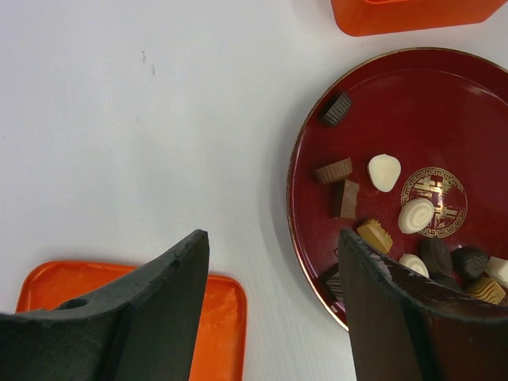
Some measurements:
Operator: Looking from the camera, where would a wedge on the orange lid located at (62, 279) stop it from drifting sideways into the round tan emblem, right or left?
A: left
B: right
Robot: B
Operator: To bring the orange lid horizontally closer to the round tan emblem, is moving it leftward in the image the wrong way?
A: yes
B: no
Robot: A
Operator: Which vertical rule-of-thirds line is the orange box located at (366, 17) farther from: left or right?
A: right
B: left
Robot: B
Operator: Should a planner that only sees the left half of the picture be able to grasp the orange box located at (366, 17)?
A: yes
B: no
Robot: B
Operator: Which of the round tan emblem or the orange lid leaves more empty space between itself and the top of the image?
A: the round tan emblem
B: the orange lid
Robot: B
